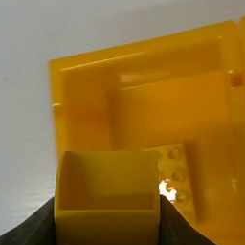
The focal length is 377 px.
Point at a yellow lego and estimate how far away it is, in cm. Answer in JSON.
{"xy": [107, 201], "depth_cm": 11.9}
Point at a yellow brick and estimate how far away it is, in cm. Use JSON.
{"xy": [180, 181], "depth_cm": 28.2}
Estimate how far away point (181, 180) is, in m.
0.282
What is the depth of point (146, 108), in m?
0.298
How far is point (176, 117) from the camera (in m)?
0.292
